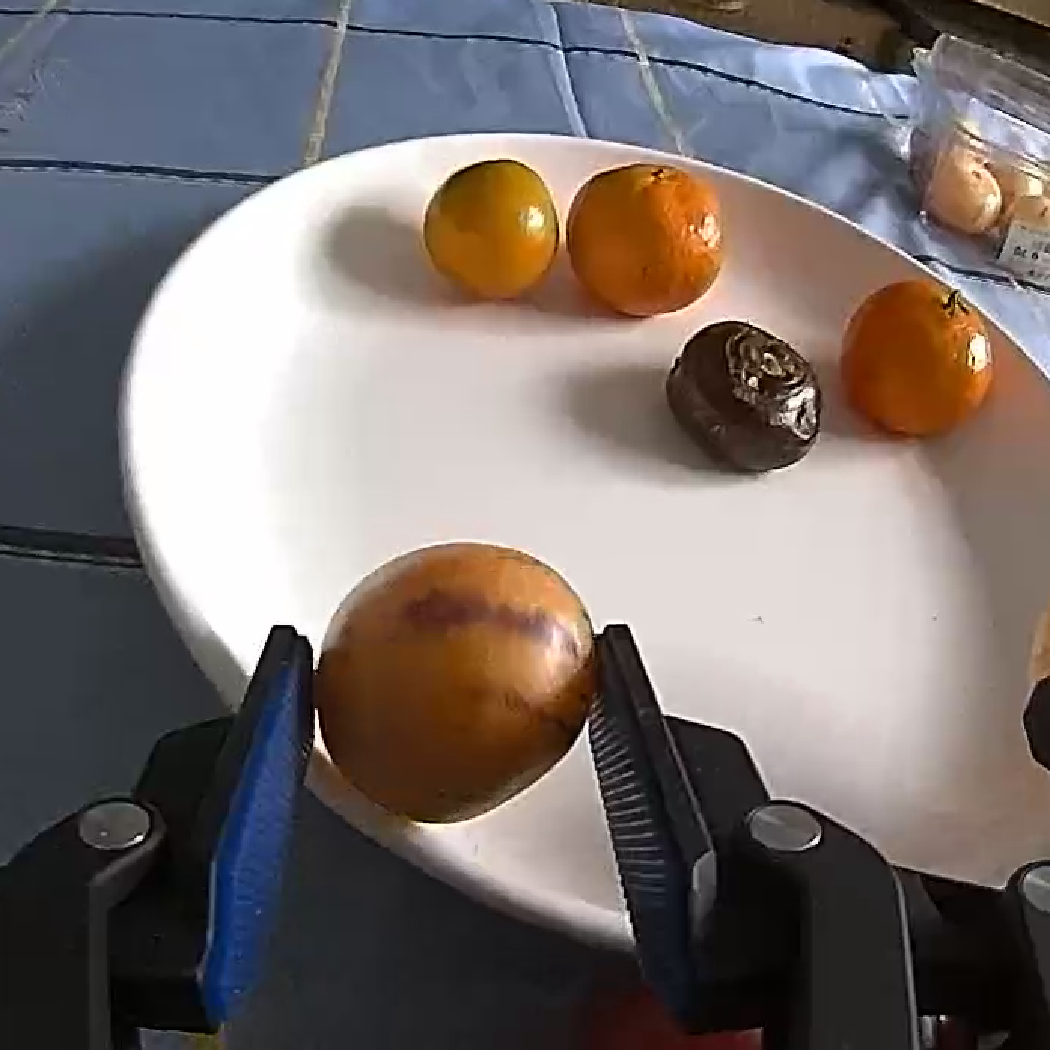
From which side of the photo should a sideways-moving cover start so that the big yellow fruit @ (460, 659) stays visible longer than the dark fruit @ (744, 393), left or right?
right
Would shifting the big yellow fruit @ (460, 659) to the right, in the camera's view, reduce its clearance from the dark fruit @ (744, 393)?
yes
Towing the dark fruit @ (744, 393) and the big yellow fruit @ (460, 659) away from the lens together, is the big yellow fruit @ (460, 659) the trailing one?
yes
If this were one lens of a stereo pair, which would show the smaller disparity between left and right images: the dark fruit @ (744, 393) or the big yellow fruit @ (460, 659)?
the dark fruit
